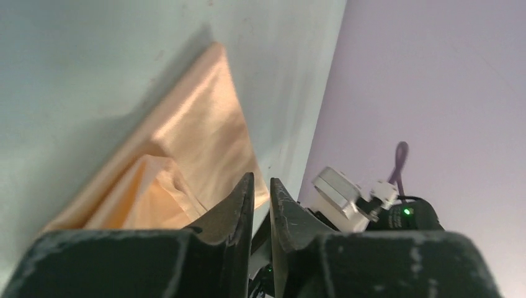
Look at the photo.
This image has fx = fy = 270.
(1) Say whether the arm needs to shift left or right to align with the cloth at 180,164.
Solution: left
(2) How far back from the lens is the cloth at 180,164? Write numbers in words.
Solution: twenty centimetres
